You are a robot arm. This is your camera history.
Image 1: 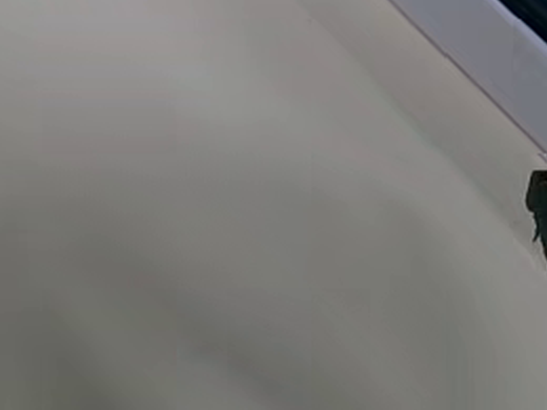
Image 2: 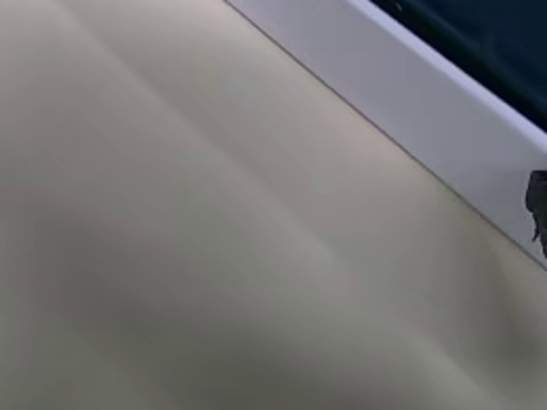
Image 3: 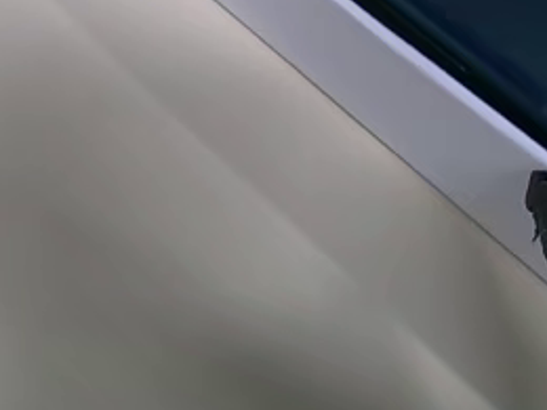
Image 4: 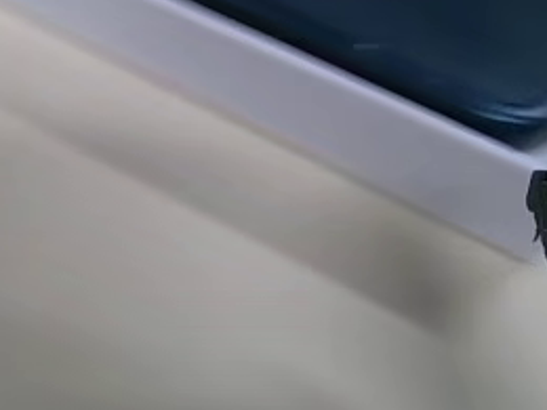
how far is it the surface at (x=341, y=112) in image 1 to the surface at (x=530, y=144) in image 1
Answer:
1.6 inches
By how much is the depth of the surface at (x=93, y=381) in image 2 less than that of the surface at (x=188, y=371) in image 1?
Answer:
1.2 inches
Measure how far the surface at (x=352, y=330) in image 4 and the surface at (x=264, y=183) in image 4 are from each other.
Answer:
1.1 inches
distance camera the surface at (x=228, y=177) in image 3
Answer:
4.8 inches
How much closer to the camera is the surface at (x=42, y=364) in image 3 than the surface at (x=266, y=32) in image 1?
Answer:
3.1 inches
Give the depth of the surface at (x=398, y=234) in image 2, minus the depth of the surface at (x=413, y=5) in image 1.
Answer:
-2.6 inches
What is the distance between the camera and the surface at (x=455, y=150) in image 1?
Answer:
6.8 inches
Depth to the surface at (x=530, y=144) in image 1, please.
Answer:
7.0 inches
